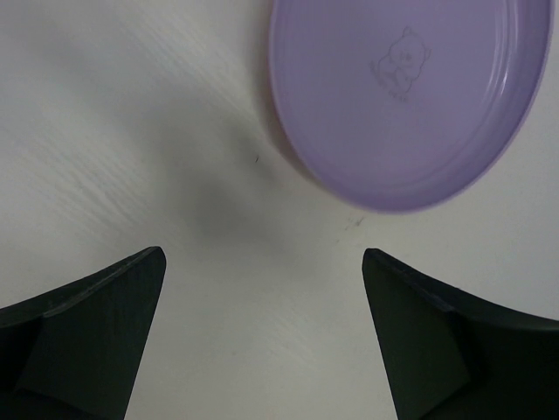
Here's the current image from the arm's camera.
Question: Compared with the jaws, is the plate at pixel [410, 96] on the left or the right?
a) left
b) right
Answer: b)

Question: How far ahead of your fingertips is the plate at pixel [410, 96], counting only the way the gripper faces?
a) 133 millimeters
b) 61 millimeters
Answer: a)

